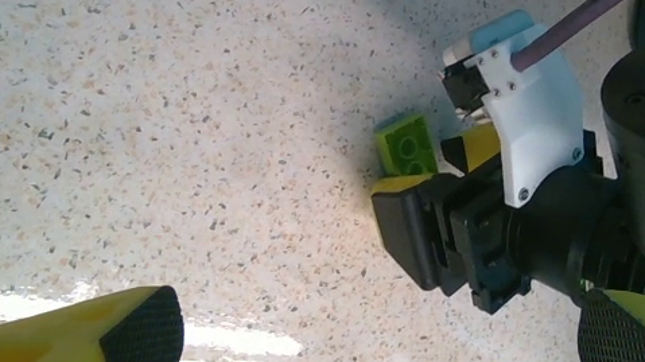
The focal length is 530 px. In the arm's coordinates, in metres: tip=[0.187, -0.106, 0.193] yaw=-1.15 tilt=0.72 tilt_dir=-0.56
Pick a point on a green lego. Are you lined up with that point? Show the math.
Green lego: pixel (404, 143)
Going straight down, the gripper lands at: (149, 164)
Gap right in the image ~ 0.139 m
Gap up in the image ~ 0.001 m
Image right, in the arm's axes = (cos(yaw), sin(yaw)) = (cos(-1.15), sin(-1.15)) = (0.408, -0.913)
Image up, in the arm's axes = (-sin(yaw), cos(yaw)) = (0.913, 0.408)
Move = gap right * image right + gap up * image up = 0.139 * (0.408, -0.913) + 0.001 * (0.913, 0.408) = (0.058, -0.126) m
Target = tip + move = (0.187, -0.106) + (0.058, -0.126) = (0.245, -0.232) m
Distance to move = sqrt(0.058**2 + (-0.126)**2) = 0.139 m
Lined up (within 0.02 m)? 0.139 >= 0.02, so no
